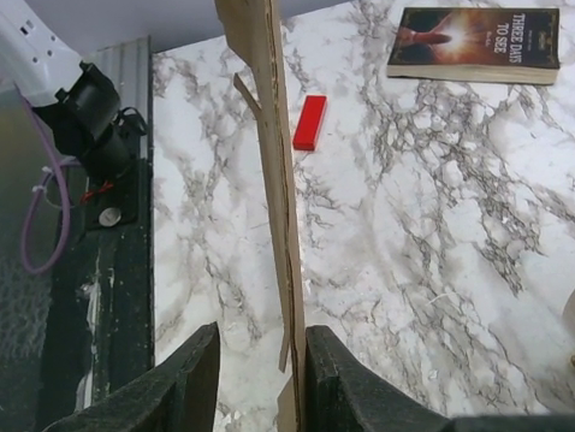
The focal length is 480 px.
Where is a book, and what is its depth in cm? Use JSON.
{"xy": [488, 45], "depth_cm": 62.5}
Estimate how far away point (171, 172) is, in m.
0.64
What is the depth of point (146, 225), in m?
0.60
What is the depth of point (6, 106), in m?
0.78
